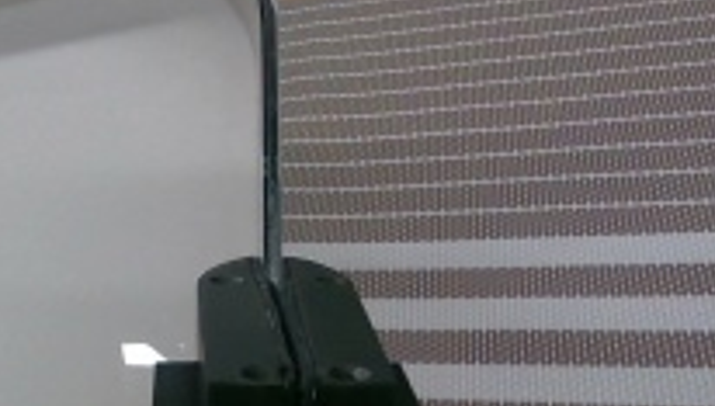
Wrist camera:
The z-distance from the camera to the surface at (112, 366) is 12.8 cm.
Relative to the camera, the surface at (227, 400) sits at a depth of 7.2 cm.
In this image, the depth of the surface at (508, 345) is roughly 22.0 cm.
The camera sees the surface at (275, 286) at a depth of 9.7 cm.
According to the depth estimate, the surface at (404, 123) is 29.0 cm from the camera.
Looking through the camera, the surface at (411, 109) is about 29.4 cm away.
